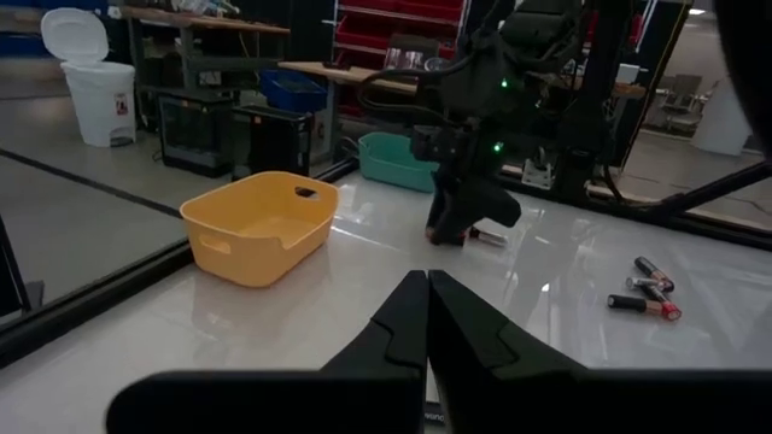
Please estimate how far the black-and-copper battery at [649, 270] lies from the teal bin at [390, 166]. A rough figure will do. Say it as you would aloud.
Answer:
fifteen inches
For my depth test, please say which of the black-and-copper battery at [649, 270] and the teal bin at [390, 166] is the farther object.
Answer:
the teal bin
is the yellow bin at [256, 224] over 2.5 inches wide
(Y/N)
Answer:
Y
